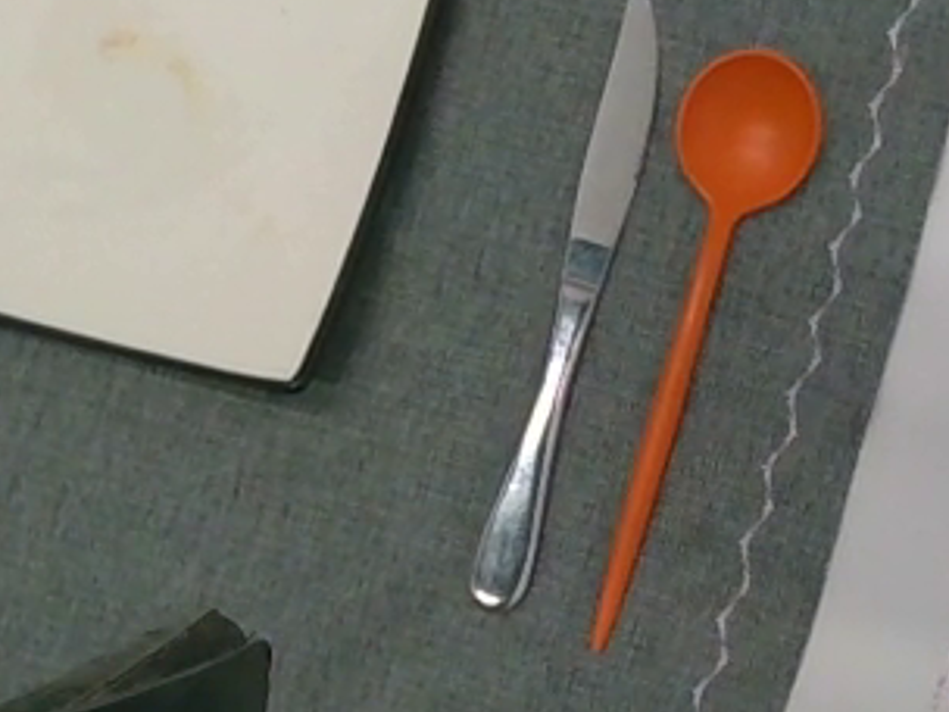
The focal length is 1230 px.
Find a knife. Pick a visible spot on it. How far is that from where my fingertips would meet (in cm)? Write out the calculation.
Where the fingertips would meet: pixel (604, 644), depth ≈ 14.9 cm
Knife: pixel (504, 560), depth ≈ 35.5 cm
Forward = object depth - fingertip depth = 35.5 - 14.9 = 20.6 cm
Right of the fingertips ≈ -3.2 cm
Down from the fingertips ≈ 0.2 cm
Distance = √(forward² + right² + down²) = √(20.6² + (-3.2)² + 0.2²) = 20.8 cm
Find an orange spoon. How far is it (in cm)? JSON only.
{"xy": [747, 126], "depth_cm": 35.1}
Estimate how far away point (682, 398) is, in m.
0.353
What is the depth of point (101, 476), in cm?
35.9
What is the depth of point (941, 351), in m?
0.358
